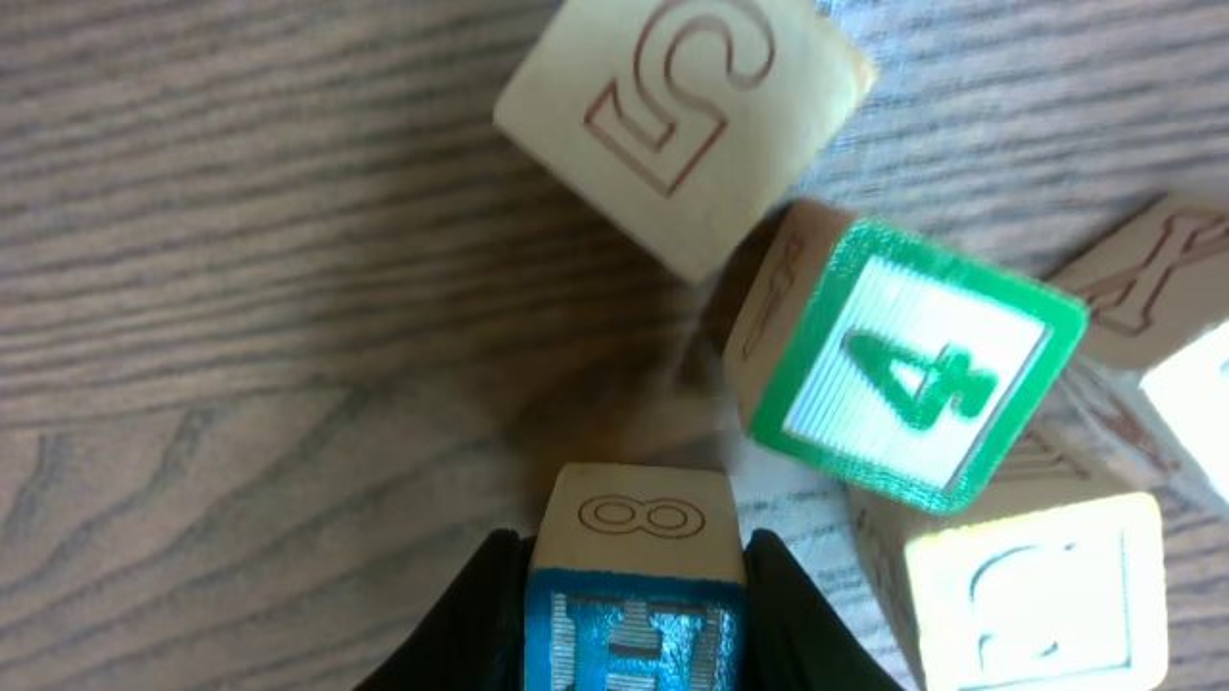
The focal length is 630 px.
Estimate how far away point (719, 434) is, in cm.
10.9
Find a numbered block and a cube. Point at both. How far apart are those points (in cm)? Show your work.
Numbered block: at (676, 98), depth ≈ 6.5 cm
Cube: at (897, 348), depth ≈ 7.0 cm
Difference in the image plane ≈ 3.6 cm
Depth difference = 7.0 − 6.5 = 0.5 cm
Straight-line distance = √(difference in the image plane² + depth difference²) = √(3.6² + 0.5²) = 3.6 cm
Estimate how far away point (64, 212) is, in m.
0.105
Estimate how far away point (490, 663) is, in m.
0.068
